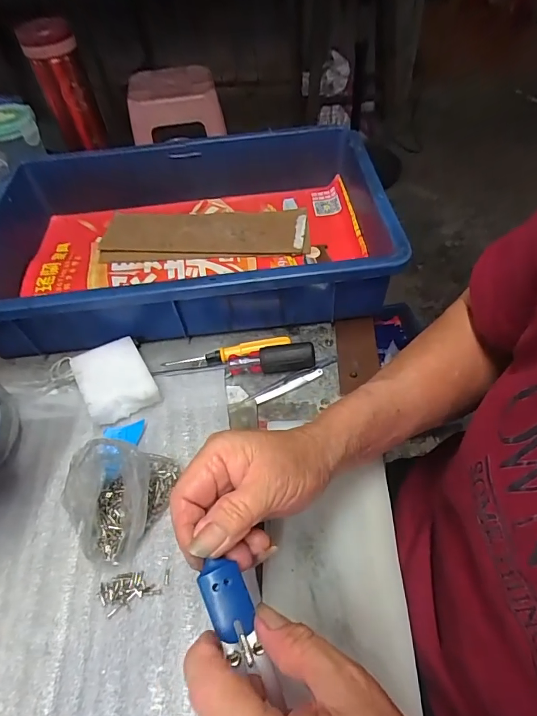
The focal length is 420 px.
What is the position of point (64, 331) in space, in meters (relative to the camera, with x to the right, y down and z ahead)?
(-0.193, -0.022, 0.407)

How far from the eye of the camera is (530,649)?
182mm

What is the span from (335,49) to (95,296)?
2.101 meters

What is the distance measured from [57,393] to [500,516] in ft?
1.247

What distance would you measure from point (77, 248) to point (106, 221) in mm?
57

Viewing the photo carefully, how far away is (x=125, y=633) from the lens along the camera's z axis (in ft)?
0.838

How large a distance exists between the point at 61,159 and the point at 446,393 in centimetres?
53.3

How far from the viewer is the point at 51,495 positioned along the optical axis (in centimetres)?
32.5

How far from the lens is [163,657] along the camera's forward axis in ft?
0.802

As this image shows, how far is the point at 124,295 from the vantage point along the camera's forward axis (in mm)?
372

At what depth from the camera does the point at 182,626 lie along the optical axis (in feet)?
0.837

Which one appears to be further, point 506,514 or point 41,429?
point 41,429

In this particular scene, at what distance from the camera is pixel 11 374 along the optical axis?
0.426m

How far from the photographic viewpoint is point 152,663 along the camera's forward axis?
0.242 meters

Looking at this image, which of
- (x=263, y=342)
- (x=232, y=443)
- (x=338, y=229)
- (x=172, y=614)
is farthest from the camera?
(x=338, y=229)

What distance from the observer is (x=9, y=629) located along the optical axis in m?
0.263

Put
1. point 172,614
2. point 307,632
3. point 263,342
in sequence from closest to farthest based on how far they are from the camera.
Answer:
1. point 307,632
2. point 172,614
3. point 263,342

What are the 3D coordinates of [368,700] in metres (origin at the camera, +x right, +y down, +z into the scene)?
(0.039, 0.134, 0.147)

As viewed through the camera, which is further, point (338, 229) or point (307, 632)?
point (338, 229)

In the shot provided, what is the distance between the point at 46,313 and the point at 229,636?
0.309 meters

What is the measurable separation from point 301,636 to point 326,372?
24.6 centimetres

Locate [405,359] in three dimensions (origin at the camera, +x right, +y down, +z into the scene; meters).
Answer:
(0.100, 0.003, 0.302)

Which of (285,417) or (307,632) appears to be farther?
(285,417)
